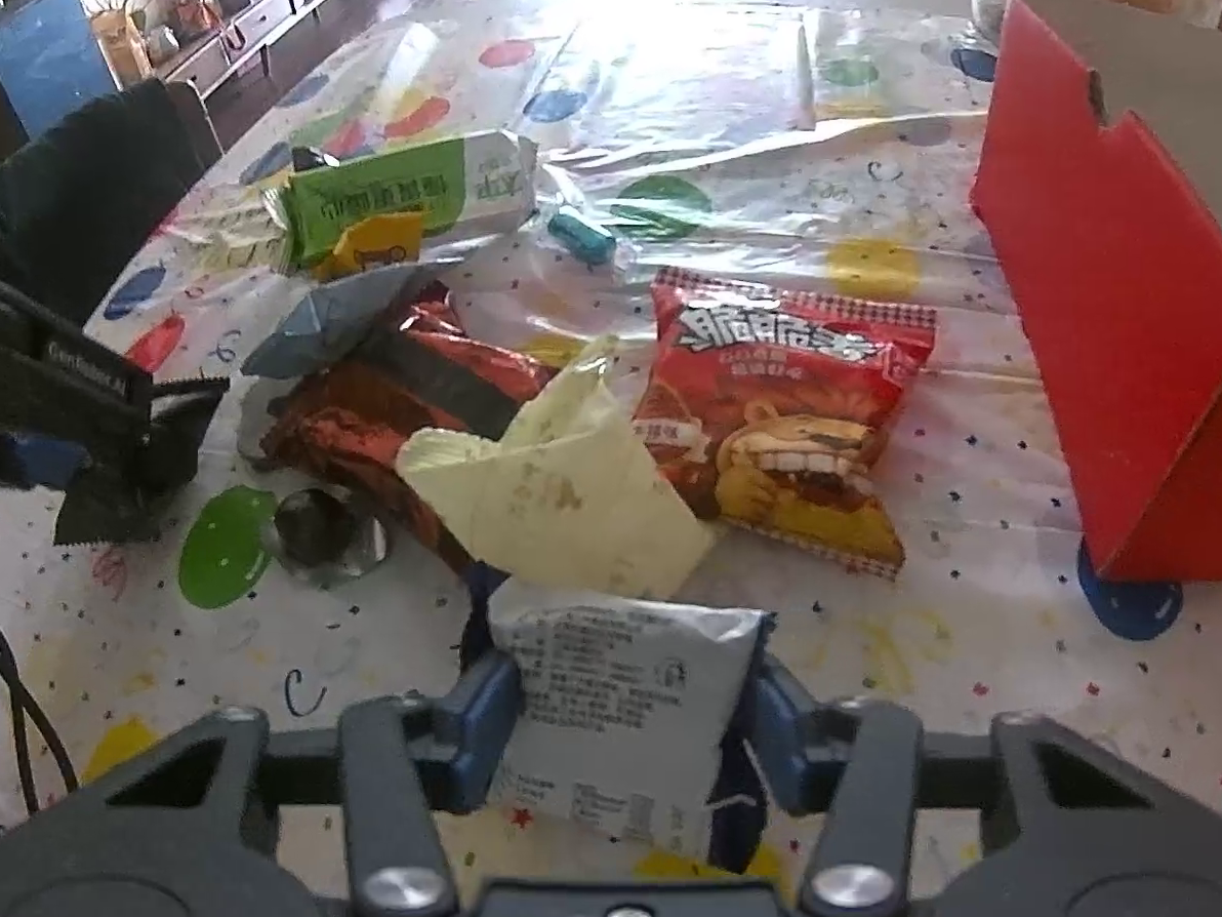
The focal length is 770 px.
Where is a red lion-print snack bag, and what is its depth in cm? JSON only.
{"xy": [771, 400], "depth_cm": 21.0}
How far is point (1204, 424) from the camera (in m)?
0.139
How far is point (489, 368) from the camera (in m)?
0.216
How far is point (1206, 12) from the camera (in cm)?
32.7
